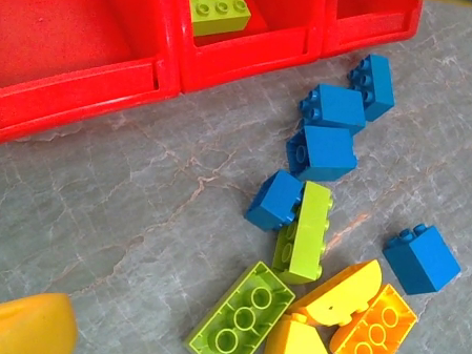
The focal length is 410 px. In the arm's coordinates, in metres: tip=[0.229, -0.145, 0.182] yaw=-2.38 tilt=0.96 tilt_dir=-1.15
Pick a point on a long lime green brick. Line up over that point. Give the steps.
Long lime green brick: at (242, 319)
Where the gripper would land: (149, 333)
Error right in the image ≈ 0.052 m
Error up in the image ≈ 0.008 m
Image right, in the arm's axes = (cos(yaw), sin(yaw)) = (cos(-2.38), sin(-2.38)) = (-0.724, -0.690)
Image up, in the arm's axes = (-sin(yaw), cos(yaw)) = (0.690, -0.724)
Move = error right × image right + error up × image up = 0.052 × (-0.724, -0.690) + 0.008 × (0.690, -0.724) = (-0.032, -0.042) m
Target = tip + move = (0.229, -0.145) + (-0.032, -0.042) = (0.197, -0.187) m
Length of the move = √((-0.032)² + (-0.042)²) = 0.053 m
Already lined up (within 0.02 m)? 0.053 ≥ 0.02, so no
